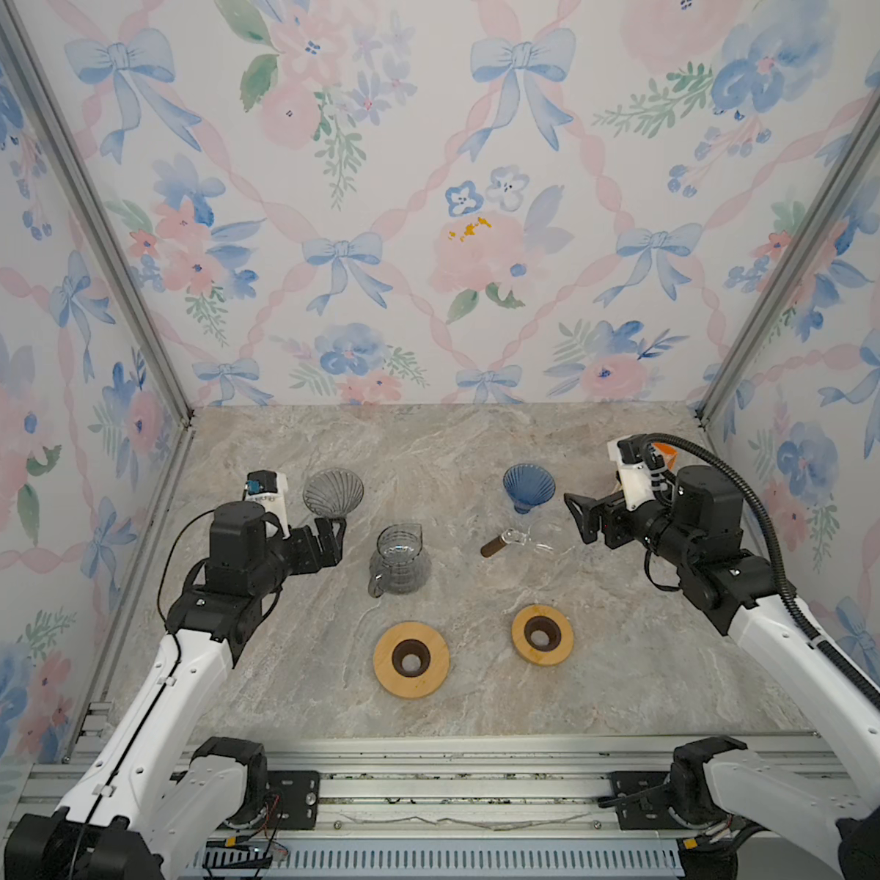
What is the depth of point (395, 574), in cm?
91.4
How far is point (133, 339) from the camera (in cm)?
106.6
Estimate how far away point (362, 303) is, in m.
1.057
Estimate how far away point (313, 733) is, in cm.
81.3
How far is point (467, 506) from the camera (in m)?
1.074
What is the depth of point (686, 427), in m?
1.212
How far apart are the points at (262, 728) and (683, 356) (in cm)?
106.6
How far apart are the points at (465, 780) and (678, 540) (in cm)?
45.7
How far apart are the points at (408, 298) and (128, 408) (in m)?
0.579
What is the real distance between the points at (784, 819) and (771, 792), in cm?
2.4
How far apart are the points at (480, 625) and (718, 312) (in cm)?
76.5
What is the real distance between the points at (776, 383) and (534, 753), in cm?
81.6
